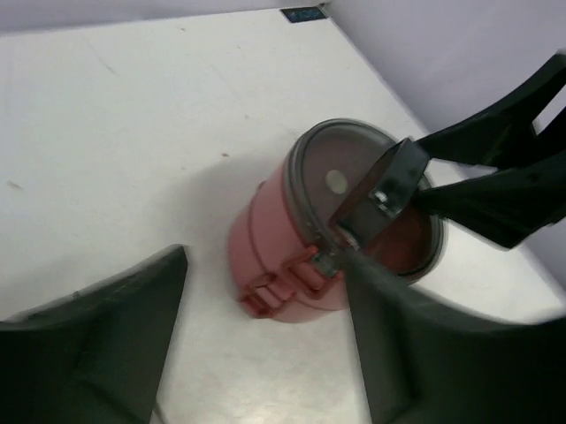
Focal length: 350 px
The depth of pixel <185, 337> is 30.6 cm.
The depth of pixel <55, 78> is 36.0 cm.
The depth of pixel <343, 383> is 35.1 cm.
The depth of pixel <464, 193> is 24.3 cm.
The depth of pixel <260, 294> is 30.0 cm.
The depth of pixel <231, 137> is 42.7 cm.
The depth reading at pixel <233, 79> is 47.3 cm.
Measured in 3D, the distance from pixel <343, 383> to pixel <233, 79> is 39.8 cm.
